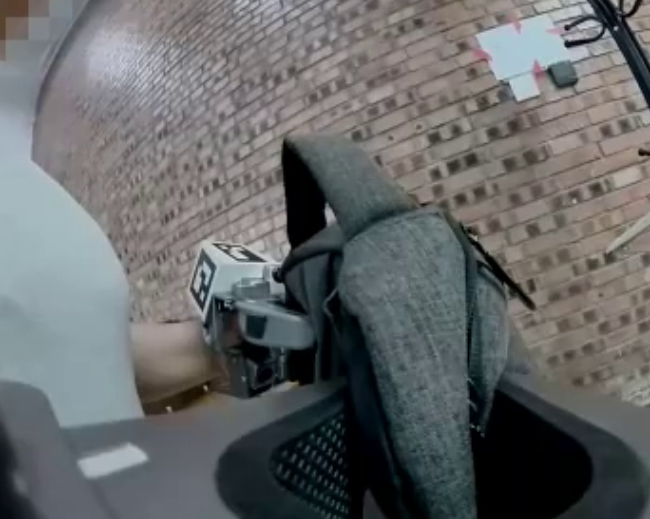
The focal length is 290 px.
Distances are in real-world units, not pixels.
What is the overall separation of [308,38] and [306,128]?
42.7cm

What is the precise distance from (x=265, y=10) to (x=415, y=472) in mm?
1789

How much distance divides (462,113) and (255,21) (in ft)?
3.904

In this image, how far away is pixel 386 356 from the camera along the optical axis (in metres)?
0.078

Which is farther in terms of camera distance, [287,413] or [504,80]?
[504,80]

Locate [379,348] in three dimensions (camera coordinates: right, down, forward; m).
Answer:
(0.014, 0.025, 0.079)

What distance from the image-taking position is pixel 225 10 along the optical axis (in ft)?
4.570

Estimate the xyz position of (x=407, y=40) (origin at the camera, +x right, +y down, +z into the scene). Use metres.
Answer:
(0.252, -0.840, 0.902)

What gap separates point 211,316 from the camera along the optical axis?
0.314 metres

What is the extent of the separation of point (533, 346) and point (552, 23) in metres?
1.223

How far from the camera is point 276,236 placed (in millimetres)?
1297

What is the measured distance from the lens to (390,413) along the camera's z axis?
0.252ft

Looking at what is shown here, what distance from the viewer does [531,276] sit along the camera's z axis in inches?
31.07

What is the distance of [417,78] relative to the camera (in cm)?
90.4

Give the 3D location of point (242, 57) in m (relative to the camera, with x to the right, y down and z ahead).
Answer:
(-0.481, -0.972, 1.325)

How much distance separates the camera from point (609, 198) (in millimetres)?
607

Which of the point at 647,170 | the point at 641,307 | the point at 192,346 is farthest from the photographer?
the point at 641,307

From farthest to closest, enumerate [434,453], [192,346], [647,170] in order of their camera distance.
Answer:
[647,170], [192,346], [434,453]

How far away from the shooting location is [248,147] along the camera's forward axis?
133.2cm

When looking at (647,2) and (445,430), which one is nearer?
(445,430)

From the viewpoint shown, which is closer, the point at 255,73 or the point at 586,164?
the point at 586,164

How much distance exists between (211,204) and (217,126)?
1.257 ft

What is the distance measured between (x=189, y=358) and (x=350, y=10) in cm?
135.5
